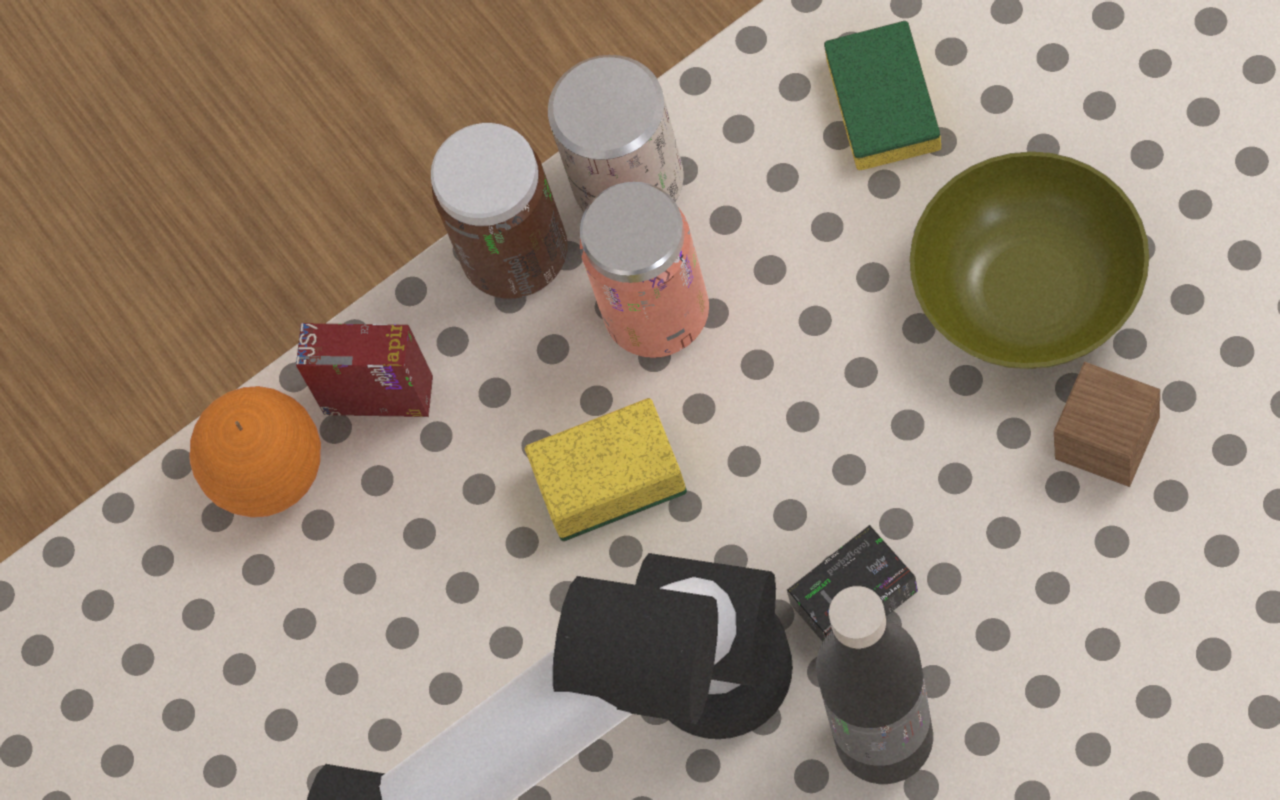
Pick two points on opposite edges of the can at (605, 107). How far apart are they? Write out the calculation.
Actual span: about 8.2 cm
Edge pixels: (592, 57), (626, 181)
Apparent span = sqrt((626 - 592)^2 + (181 - 57)^2) = 129 px
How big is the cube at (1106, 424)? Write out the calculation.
Actual span: about 6.4 cm
Edge pixels: (1089, 471), (1124, 376)
Apparent span = sqrt((1124 - 1089)^2 + (471 - 376)^2) = 101 px
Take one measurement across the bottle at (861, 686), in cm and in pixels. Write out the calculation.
Actual span: about 5.9 cm
Edge pixels: (821, 694), (923, 675)
Apparent span = sqrt((923 - 821)^2 + (694 - 675)^2) = 104 px
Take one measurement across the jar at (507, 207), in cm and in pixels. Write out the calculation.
Actual span: about 7.0 cm
Edge pixels: (446, 229), (550, 192)
Apparent span = sqrt((550 - 446)^2 + (229 - 192)^2) = 110 px
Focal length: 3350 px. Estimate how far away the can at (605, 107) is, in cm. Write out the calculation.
Depth = focal length * actual span / apparent span = 3350 * 8.2 / 129 = 212.9 cm
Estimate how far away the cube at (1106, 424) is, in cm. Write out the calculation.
Depth = focal length * actual span / apparent span = 3350 * 6.4 / 101 = 212.3 cm
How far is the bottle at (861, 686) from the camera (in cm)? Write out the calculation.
Depth = focal length * actual span / apparent span = 3350 * 5.9 / 104 = 190.0 cm
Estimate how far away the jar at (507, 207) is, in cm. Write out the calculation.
Depth = focal length * actual span / apparent span = 3350 * 7.0 / 110 = 213.2 cm
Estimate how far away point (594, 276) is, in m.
2.06
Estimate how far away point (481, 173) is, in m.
2.08
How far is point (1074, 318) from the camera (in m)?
2.12
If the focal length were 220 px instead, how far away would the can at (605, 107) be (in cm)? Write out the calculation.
Depth = focal length * actual span / apparent span = 220 * 8.2 / 129 = 14.0 cm
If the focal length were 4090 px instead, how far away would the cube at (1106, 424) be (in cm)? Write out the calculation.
Depth = focal length * actual span / apparent span = 4090 * 6.4 / 101 = 259.2 cm
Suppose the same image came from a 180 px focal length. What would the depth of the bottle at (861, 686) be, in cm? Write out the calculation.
Depth = focal length * actual span / apparent span = 180 * 5.9 / 104 = 10.2 cm
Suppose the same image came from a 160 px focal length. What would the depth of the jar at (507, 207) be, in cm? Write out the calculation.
Depth = focal length * actual span / apparent span = 160 * 7.0 / 110 = 10.2 cm
